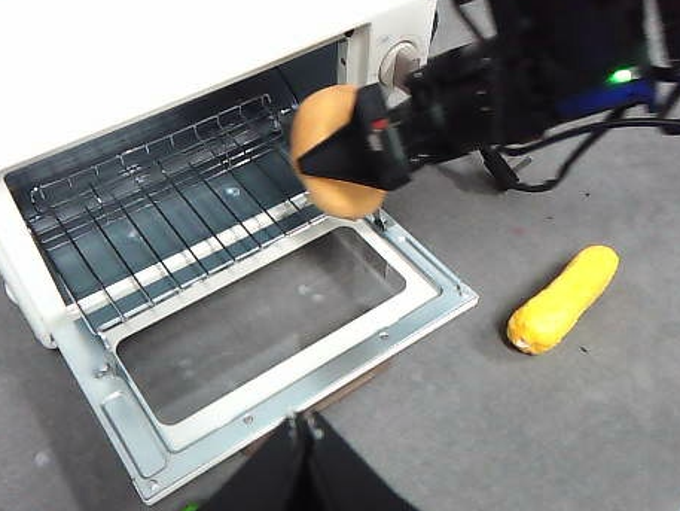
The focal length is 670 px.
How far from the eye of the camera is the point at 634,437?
1.657 feet

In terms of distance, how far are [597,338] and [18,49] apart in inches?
19.07

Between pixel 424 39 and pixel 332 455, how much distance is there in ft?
1.589

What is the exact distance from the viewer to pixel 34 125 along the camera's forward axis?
0.404m

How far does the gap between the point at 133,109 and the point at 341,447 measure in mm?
354

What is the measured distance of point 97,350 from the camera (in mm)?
497

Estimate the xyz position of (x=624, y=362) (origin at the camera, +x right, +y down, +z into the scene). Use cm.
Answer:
(22.5, 8.6, 54.7)

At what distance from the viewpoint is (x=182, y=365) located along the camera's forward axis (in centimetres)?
53.4

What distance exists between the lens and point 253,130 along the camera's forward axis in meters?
0.657

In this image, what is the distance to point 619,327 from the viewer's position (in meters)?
0.569

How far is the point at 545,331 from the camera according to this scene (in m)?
0.526

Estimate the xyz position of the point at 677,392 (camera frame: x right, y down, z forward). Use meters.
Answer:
(0.259, 0.106, 0.531)

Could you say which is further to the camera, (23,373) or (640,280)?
(640,280)

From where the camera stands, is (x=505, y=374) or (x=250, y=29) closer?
(x=250, y=29)

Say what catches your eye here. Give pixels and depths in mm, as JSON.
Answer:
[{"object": "oven", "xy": [116, 15], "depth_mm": 482}]

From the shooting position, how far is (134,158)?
618 mm

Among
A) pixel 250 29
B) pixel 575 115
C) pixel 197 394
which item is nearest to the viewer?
pixel 575 115

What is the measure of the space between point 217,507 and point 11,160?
1.169 feet
